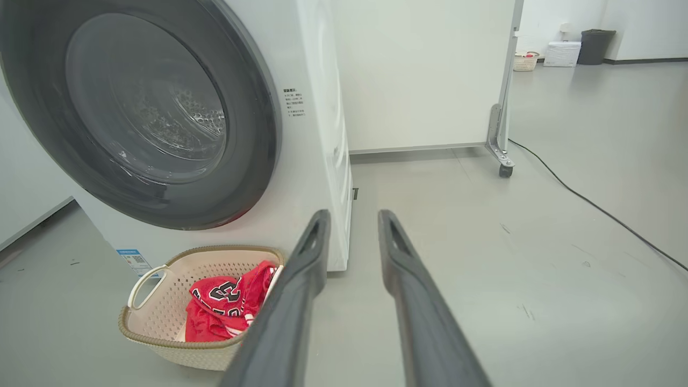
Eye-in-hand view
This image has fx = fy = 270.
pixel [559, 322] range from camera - 0.50 meters
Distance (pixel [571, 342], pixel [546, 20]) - 3.61 meters
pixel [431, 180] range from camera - 1.01 meters
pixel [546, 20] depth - 2.65 meters
